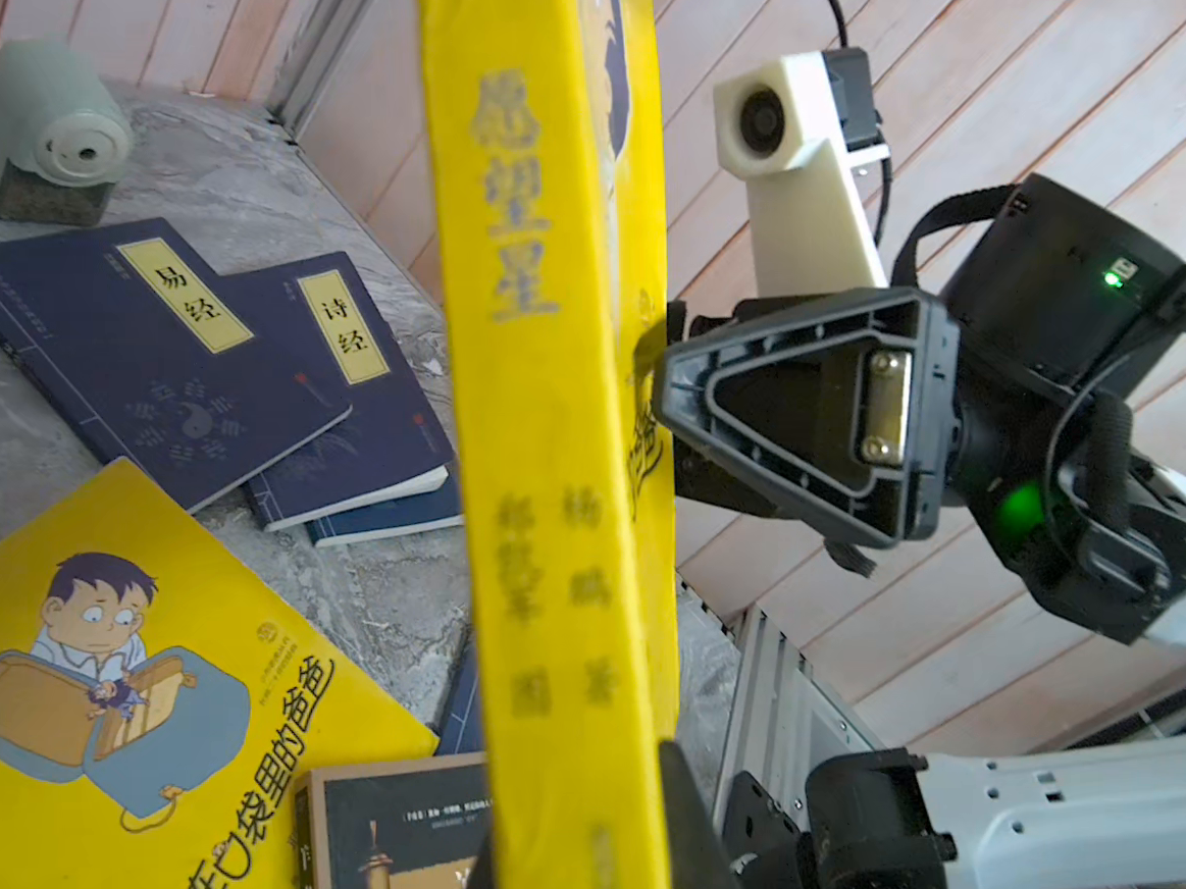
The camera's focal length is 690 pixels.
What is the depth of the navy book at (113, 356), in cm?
42.7
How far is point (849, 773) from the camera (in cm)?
40.0
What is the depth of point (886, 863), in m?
0.07
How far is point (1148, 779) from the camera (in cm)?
37.0
